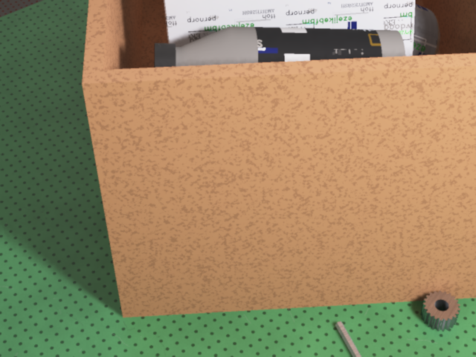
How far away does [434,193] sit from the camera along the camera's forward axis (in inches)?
22.03

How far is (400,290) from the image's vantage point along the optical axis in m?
0.635

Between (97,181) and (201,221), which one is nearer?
(201,221)

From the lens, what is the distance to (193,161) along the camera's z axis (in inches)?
20.67

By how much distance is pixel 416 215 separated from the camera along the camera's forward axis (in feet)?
1.885

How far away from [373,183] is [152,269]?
0.161 m

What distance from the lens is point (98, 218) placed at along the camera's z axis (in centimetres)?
70.1

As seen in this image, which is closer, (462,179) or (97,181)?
(462,179)

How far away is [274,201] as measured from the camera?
0.555 meters

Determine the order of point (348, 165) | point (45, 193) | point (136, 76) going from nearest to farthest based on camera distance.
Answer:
1. point (136, 76)
2. point (348, 165)
3. point (45, 193)

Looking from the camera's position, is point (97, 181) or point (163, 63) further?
point (97, 181)

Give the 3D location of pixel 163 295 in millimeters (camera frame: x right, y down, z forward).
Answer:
(-52, 82, 621)

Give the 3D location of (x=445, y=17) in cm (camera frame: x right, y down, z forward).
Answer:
(18.8, -14.6, 81.0)

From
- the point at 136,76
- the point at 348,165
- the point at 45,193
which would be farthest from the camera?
the point at 45,193

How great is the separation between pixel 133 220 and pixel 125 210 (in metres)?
0.010

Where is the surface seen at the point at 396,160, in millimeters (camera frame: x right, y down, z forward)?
(95, -11, 535)

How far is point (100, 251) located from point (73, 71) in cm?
21.5

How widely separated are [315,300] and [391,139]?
0.162 metres

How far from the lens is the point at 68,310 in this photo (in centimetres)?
64.1

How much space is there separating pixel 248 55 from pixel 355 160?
91 mm

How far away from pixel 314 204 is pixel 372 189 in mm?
37

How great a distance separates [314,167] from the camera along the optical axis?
0.535 meters

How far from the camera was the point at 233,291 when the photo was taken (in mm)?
623
